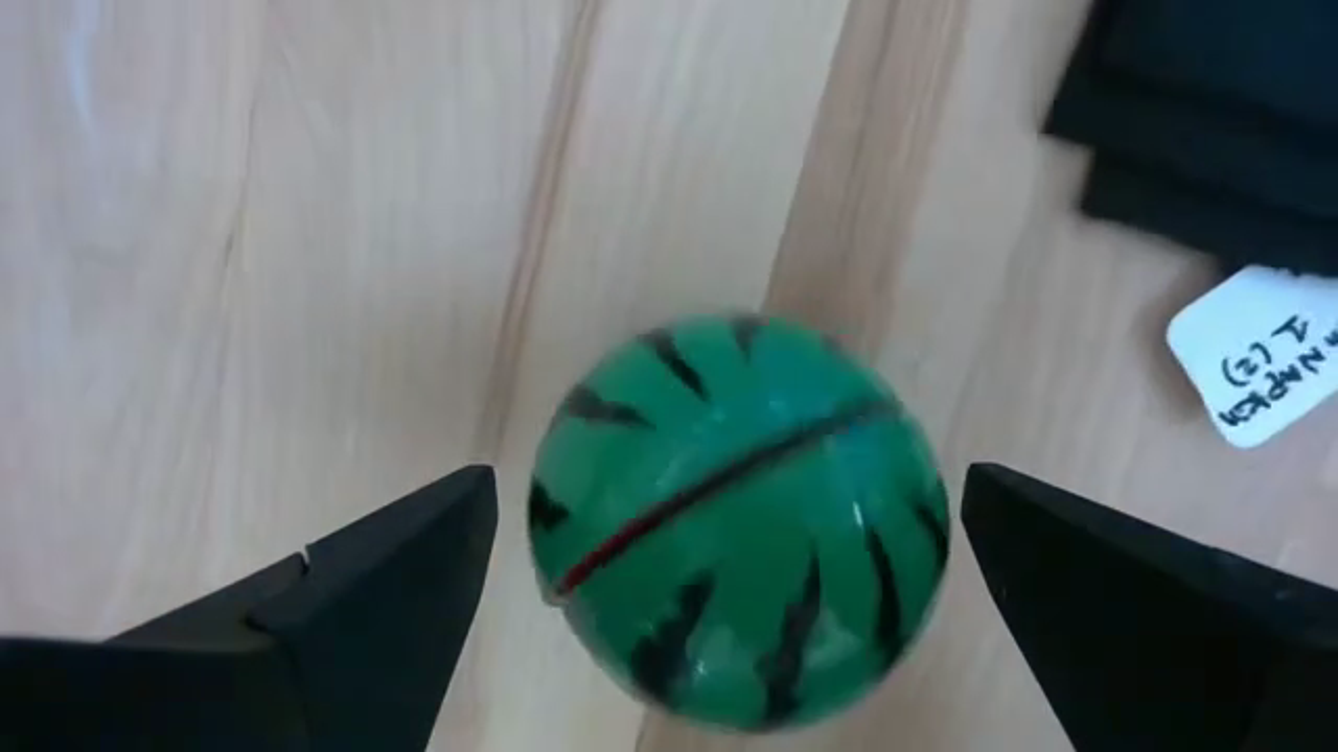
> Which is at less depth: the white label at pixel (x=1261, y=358) or the dark green striped ball at pixel (x=736, y=565)?
1) the white label 2) the dark green striped ball
2)
> The dark green striped ball at pixel (x=736, y=565): how wide?
1) 56 mm 2) 82 mm
1)
